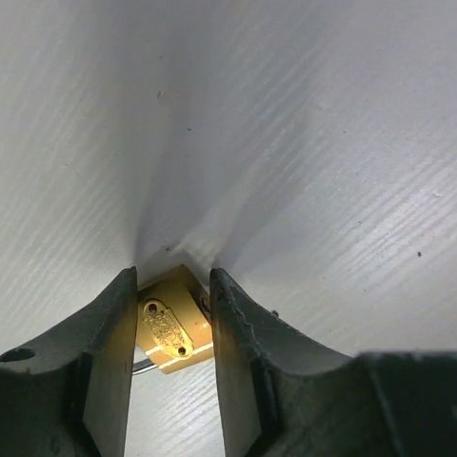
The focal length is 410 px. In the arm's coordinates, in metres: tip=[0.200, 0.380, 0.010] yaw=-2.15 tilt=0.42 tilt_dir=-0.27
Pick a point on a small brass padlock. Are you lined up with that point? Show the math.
Small brass padlock: pixel (175, 340)
Spot straight below the gripper: (173, 276)
Error right in the picture ≈ 0.001 m
Error up in the picture ≈ -0.026 m
Picture right, in the arm's axes = (cos(yaw), sin(yaw)) = (cos(-2.15), sin(-2.15)) = (-0.547, -0.837)
Picture up, in the arm's axes = (-sin(yaw), cos(yaw)) = (0.837, -0.547)
Move = error right * picture right + error up * picture up = 0.001 * (-0.547, -0.837) + (-0.026) * (0.837, -0.547) = (-0.022, 0.013) m
Target = tip + move = (0.200, 0.380) + (-0.022, 0.013) = (0.178, 0.393) m
Length of the move = sqrt((-0.022)^2 + 0.013^2) = 0.026 m
Lined up (within 0.02 m)? 0.026 >= 0.02, so no
